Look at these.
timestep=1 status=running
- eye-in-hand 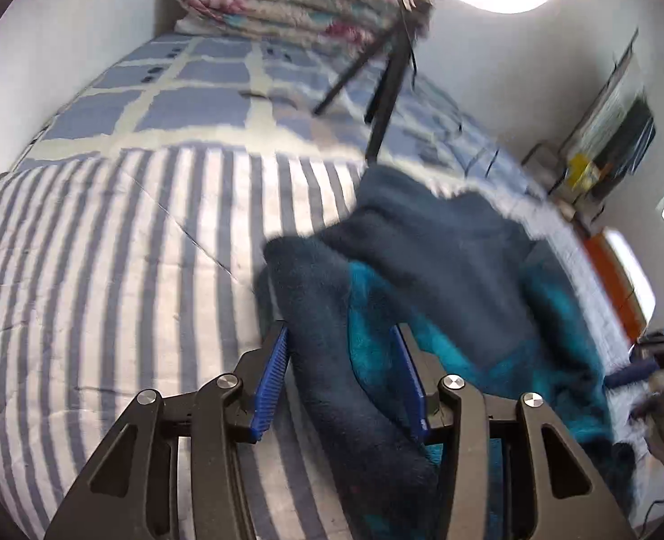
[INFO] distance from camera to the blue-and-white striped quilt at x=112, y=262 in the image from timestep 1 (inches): 5.2
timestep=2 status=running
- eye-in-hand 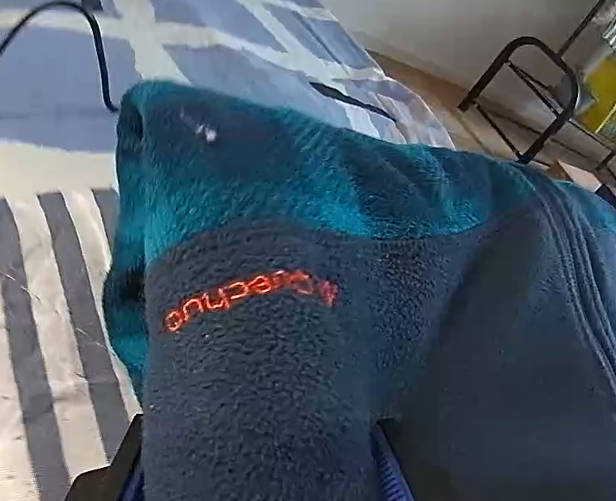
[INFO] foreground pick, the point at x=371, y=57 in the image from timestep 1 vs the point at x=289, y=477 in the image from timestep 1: point at x=289, y=477 in the image from timestep 1
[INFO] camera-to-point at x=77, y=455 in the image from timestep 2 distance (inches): 5.3
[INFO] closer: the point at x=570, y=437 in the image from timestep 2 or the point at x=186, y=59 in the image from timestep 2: point at x=570, y=437 in the image from timestep 2
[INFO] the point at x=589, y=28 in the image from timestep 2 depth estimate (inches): 55.9
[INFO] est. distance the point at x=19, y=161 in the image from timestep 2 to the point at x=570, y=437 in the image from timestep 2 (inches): 9.8
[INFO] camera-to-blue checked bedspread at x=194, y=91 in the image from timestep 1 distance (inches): 11.0
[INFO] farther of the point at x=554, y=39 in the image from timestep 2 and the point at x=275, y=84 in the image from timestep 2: point at x=554, y=39 in the image from timestep 2
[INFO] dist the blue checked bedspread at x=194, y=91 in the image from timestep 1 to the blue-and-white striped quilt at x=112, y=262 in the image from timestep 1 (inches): 11.0
